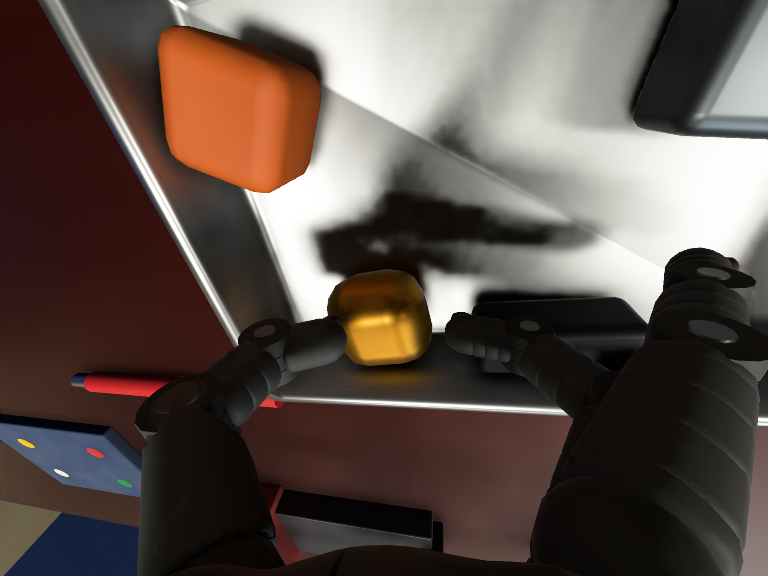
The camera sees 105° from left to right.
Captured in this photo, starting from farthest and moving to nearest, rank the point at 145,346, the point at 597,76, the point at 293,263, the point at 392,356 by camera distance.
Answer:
the point at 145,346 → the point at 293,263 → the point at 392,356 → the point at 597,76

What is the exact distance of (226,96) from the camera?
0.084 metres

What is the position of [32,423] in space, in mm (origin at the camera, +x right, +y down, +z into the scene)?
(-410, 158, 343)

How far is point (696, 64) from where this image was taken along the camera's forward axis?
7.5 cm

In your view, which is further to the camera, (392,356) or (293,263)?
(293,263)

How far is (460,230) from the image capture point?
13.5cm

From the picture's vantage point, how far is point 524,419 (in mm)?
207

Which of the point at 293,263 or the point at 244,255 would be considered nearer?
the point at 244,255

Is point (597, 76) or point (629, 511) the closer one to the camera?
point (629, 511)

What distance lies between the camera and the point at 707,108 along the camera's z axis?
0.076 m

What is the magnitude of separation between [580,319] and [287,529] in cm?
39.6

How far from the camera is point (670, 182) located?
0.111 metres

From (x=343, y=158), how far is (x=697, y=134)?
11.4 cm

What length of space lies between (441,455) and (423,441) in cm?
2.3

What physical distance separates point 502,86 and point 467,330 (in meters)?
0.088

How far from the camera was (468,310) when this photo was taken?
158 millimetres

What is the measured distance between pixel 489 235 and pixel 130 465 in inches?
18.71

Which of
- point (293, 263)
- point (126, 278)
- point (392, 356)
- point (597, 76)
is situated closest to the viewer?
point (597, 76)

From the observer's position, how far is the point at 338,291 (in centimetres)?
13.8

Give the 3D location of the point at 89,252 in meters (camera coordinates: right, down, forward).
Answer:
(-0.190, -0.023, 0.190)

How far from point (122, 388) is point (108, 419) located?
0.128m

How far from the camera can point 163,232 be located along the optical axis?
0.562 ft

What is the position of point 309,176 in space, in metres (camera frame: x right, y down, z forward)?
(-0.034, -0.050, 0.133)
